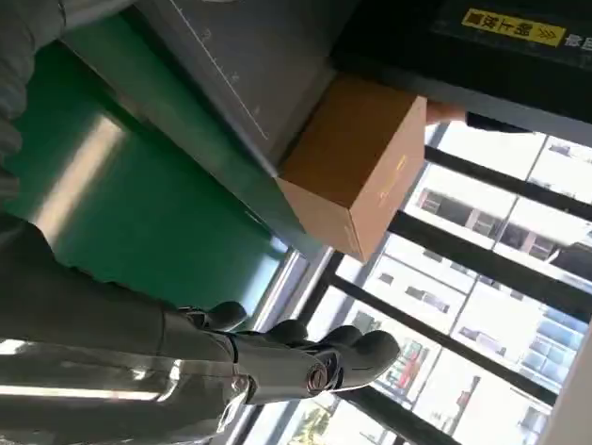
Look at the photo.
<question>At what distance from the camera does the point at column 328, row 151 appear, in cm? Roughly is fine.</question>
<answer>Approximately 51 centimetres</answer>
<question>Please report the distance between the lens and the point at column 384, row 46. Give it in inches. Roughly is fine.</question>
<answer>Approximately 18 inches</answer>
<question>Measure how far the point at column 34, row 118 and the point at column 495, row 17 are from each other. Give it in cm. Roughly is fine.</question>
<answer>Approximately 44 centimetres</answer>
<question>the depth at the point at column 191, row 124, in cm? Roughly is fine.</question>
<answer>Approximately 38 centimetres</answer>
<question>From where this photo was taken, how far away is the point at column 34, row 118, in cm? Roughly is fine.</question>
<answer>Approximately 31 centimetres</answer>
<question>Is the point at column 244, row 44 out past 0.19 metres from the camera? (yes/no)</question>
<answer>Yes</answer>
